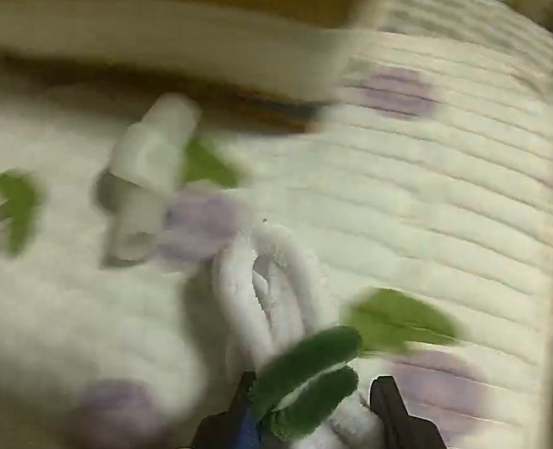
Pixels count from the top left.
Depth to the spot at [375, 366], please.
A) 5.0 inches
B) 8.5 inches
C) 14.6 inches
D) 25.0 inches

A) 5.0 inches

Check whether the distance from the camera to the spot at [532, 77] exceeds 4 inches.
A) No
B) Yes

B) Yes

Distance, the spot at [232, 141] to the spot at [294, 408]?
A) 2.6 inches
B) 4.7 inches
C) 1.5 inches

B) 4.7 inches

